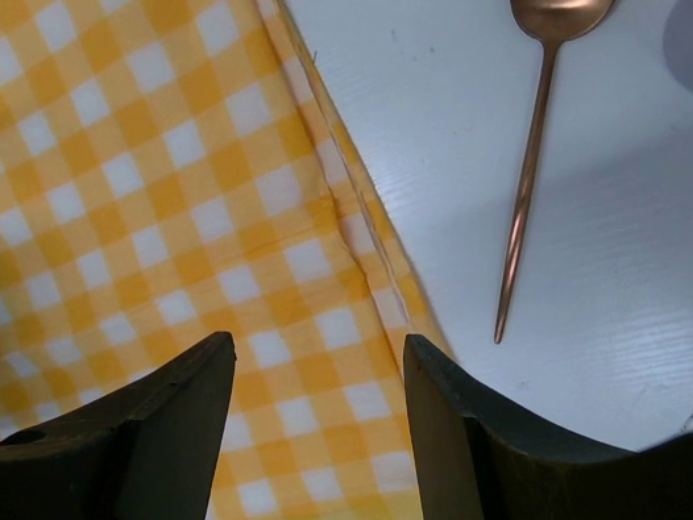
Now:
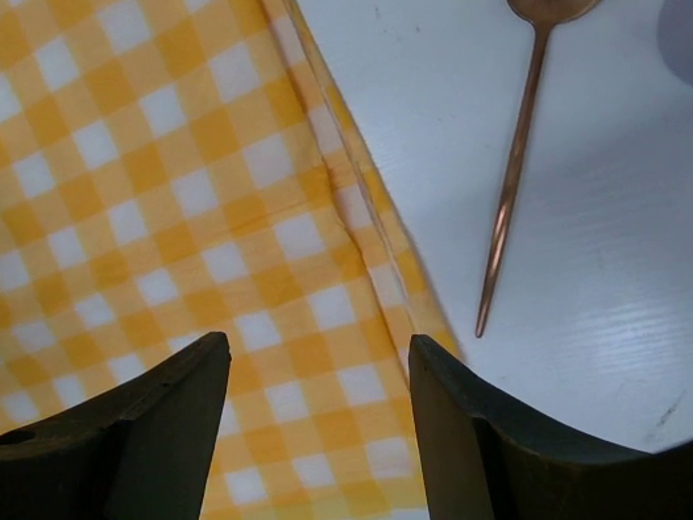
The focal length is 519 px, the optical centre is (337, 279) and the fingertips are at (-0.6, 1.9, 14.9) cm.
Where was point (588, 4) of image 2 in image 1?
[594, 21]
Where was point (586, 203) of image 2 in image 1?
[602, 209]
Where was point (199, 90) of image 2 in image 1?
[217, 125]
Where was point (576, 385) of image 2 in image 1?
[594, 390]
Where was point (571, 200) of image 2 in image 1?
[586, 206]
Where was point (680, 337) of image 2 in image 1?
out of view
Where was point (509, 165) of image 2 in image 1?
[522, 175]
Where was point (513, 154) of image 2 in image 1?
[525, 165]
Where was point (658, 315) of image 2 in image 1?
[676, 319]
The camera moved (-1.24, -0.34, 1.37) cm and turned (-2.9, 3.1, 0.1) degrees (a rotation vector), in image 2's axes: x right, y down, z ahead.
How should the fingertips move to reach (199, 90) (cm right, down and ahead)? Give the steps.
Same point in image 1: (217, 125)
Lens distortion: small
With the camera's turn undone = (217, 125) rotated by (2.9, -3.1, -0.1) degrees = (184, 94)
Disparity in x = 184 - 199 = -15 px
Pixels from centre = 184 - 337 = -153 px
Depth = (focal length · move right - pixels from centre · move ahead) / disparity = (519 · (-1.24) - (-153) · 1.37) / (-15) = (-643.56 - (-209.61)) / (-15) = -433.95 / (-15) = 28.9 cm
Right of the camera = (x - centre x) · depth / focal length = (199 - 337) · 28.9 / 519 = -7.7 cm
Down from the camera = (y - centre y) · depth / focal length = (90 - 279) · 28.9 / 519 = -10.5 cm
Offset = (right, down, depth) - fingertips = (-7.7, -10.5, 28.9) - (-0.6, 1.9, 14.9) = (-7.1, -12.4, 14.0) cm
If I closed now, would that point be between the fingertips? no
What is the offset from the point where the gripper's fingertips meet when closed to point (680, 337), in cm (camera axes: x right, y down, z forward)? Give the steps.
Same point in image 1: out of view, so can't triangulate
Depth ≈ 27.2 cm
Right of the camera ≈ 18.3 cm
Down from the camera ≈ 3.1 cm
Offset = (right, down, depth) - fingertips = (18.3, 3.1, 27.2) - (-0.6, 1.9, 14.9) = (18.9, 1.2, 12.3) cm
If I closed now, would that point be between the fingertips? no
